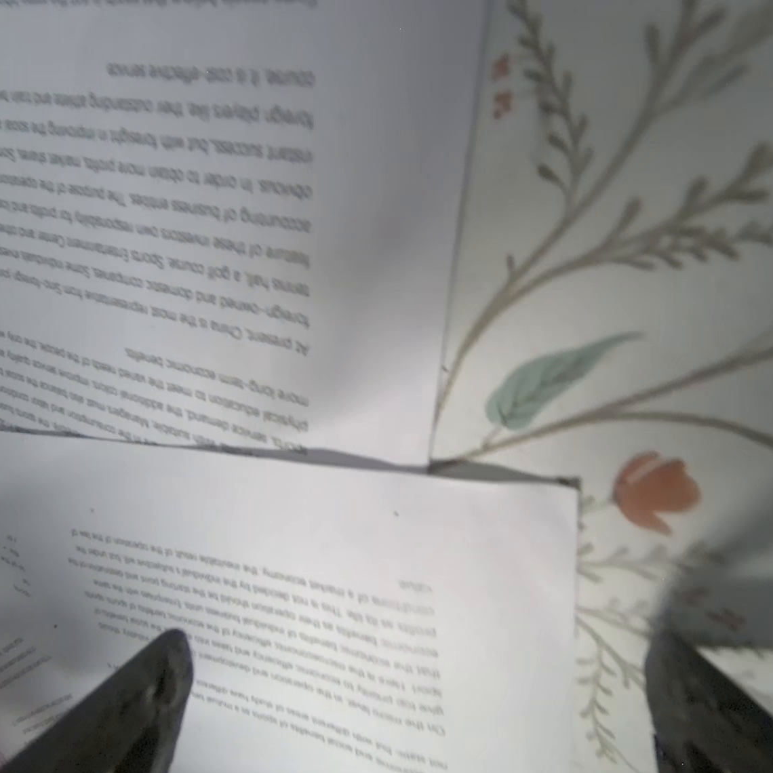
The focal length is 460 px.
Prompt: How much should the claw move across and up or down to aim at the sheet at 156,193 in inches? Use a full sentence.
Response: To face the sheet at 156,193 head-on, the hand should translate 2.4 inches to the left and 3.1 inches up.

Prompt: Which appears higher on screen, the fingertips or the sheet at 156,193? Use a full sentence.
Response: The sheet at 156,193 is higher in the photo.

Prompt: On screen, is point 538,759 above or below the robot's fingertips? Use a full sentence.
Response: Point 538,759 appears below the robot's fingertips in the photo.

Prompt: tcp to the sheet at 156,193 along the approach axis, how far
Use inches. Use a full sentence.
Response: The approach depth from the fingertips to the sheet at 156,193 is about 2.2 inches.

